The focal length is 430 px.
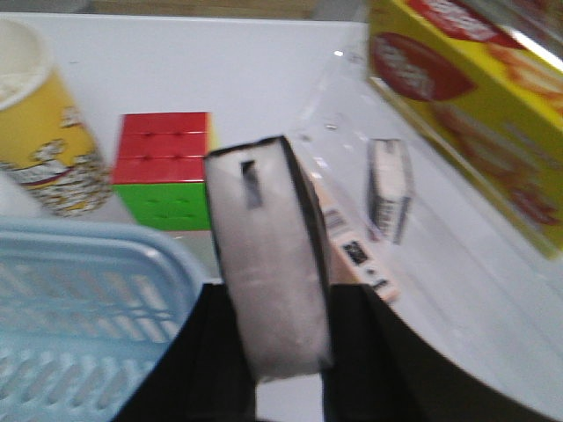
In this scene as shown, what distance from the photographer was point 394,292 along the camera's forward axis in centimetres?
33.5

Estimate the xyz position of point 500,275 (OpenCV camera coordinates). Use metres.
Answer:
(0.220, 0.074, 0.433)

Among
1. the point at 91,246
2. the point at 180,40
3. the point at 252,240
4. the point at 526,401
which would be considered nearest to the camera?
the point at 252,240

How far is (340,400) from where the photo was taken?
75 millimetres

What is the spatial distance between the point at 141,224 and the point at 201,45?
31.8 centimetres

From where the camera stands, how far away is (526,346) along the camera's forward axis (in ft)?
1.29

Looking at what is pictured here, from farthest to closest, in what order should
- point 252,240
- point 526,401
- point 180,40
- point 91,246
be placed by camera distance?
point 180,40, point 526,401, point 91,246, point 252,240

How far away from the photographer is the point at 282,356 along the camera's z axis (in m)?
0.09

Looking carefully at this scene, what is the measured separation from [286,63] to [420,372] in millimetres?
577

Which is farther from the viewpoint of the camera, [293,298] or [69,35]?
[69,35]

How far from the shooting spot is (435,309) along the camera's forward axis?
0.41 meters

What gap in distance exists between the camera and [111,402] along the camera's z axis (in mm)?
371

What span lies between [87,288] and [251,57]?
0.43 metres

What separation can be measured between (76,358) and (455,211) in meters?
0.40

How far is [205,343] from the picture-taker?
0.09 meters

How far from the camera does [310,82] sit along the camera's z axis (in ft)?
1.92

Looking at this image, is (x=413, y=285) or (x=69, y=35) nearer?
(x=413, y=285)

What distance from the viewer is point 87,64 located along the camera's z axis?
24.46 inches

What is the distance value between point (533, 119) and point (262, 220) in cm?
21.9

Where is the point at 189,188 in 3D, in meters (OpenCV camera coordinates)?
(-0.081, -0.011, 0.395)

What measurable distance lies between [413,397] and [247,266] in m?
0.04

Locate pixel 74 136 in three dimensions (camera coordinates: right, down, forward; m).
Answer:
(-0.186, -0.058, 0.398)

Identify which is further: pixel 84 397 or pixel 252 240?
pixel 84 397
